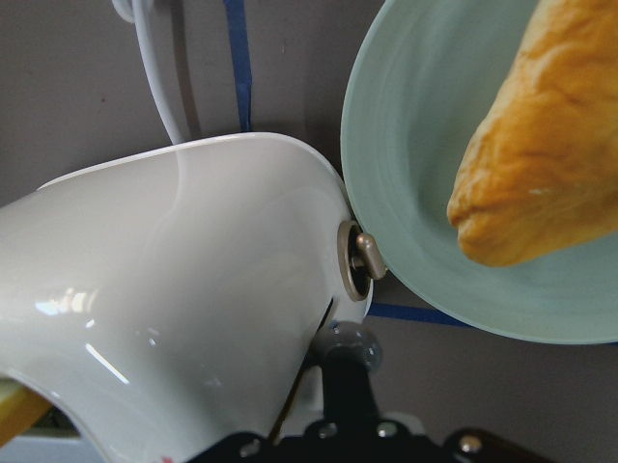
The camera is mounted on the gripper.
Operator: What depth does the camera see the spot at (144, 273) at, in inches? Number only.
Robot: 5.2
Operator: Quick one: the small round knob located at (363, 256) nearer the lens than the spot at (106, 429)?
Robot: No.
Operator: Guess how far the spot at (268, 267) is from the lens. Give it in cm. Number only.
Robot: 15.8
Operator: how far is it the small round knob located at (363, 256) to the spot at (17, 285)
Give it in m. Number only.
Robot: 0.135
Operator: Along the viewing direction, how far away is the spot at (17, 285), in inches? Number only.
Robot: 5.1
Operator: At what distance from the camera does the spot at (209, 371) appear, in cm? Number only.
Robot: 12.6
